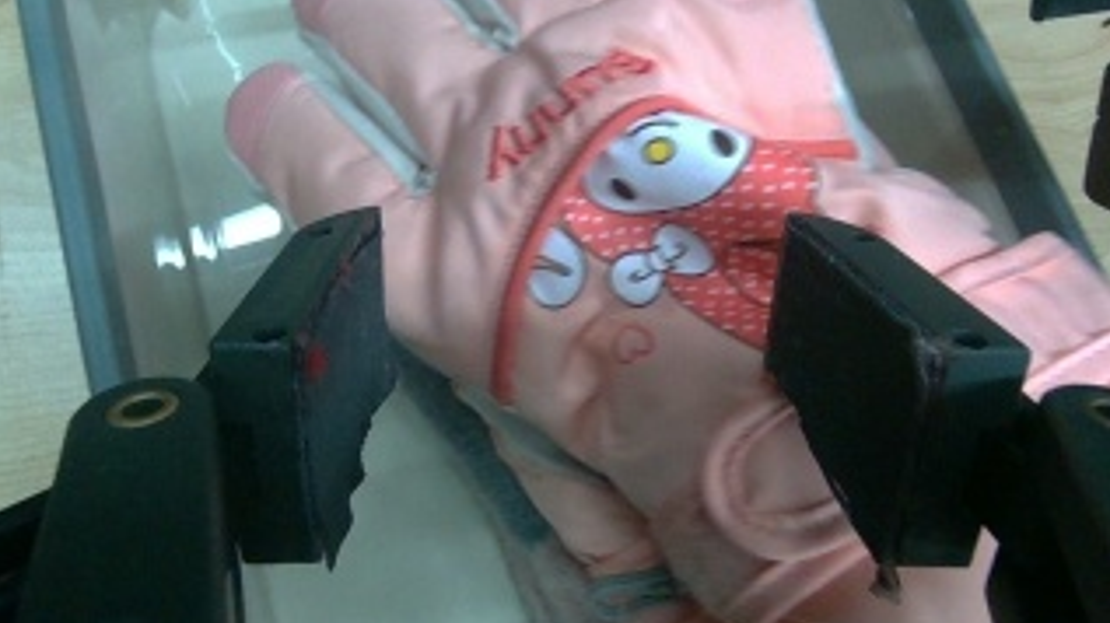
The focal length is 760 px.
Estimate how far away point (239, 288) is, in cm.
19.7
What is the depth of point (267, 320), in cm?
7.4
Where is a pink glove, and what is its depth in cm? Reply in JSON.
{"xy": [579, 113], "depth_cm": 12.0}
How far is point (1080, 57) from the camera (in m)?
0.314
